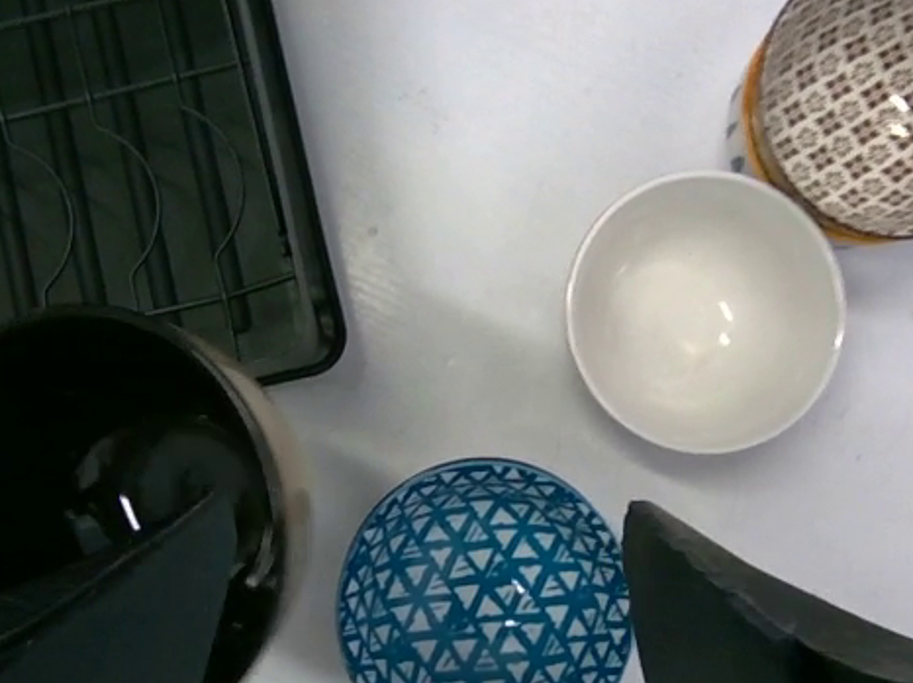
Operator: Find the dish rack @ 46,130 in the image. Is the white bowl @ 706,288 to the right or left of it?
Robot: right
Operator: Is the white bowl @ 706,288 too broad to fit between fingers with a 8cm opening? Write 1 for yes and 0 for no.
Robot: 1
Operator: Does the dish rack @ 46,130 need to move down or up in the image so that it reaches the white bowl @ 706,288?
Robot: down
